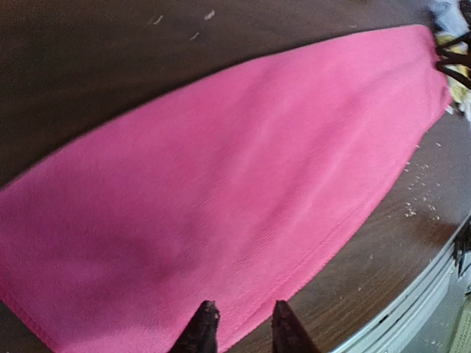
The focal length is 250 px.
[request] How far does the pink cloth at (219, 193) sit to either side of the jaws in mm?
[reply] left 14
[request] Along the line the hand is pointing, how far ahead of the fingertips does the pink cloth lie in mm?
[reply] 59
